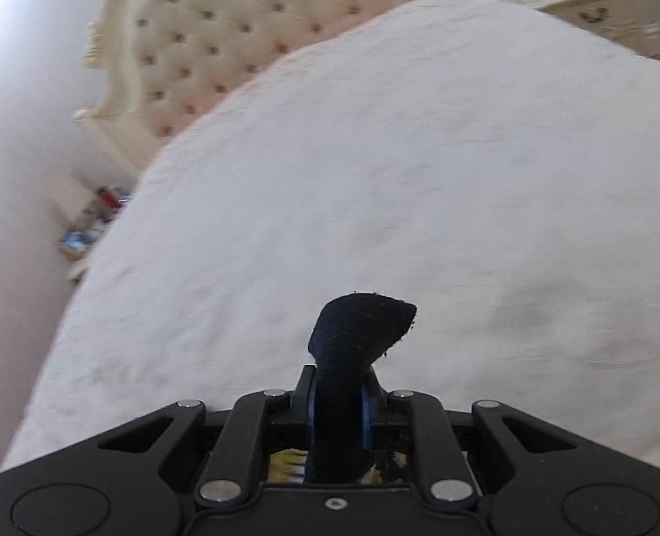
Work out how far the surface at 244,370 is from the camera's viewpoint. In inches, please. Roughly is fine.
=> Maybe 19 in.
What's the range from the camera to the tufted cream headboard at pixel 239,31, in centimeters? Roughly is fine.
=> 124 cm, roughly.
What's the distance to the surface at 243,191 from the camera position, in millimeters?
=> Approximately 860 mm.
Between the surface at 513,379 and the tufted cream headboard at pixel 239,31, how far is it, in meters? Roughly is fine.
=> 1.44 m
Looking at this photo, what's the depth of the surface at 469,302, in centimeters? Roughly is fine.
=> About 37 cm.
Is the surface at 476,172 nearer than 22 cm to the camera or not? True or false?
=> False.
